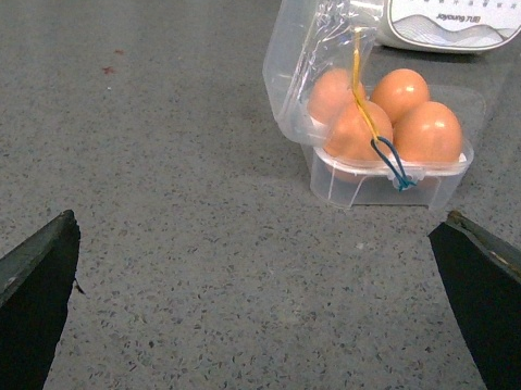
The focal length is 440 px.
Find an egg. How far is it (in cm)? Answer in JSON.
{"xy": [429, 131], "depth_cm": 25.2}
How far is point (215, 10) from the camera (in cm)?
64.1
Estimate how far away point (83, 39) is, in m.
0.503
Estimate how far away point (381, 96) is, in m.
0.302
